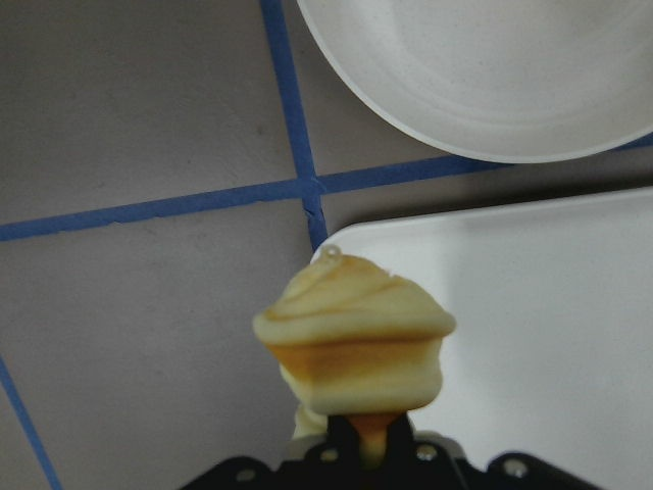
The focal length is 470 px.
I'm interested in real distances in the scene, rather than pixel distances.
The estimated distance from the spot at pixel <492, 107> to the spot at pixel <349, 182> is 0.076 m.
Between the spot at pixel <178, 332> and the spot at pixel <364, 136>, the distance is 0.163 m.
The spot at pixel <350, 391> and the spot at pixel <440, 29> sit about 0.164 m from each other.
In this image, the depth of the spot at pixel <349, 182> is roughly 0.243 m.
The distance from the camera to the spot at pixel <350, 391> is 0.130 m.
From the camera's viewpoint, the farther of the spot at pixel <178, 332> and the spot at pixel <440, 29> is the spot at pixel <178, 332>.
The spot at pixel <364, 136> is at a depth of 0.234 m.
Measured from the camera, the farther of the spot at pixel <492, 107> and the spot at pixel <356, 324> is the spot at pixel <492, 107>.
